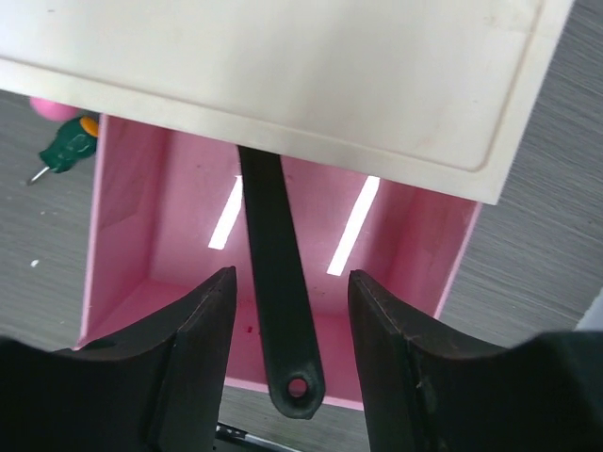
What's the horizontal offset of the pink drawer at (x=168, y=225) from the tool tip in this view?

left by 73 millimeters

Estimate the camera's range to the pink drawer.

216 millimeters

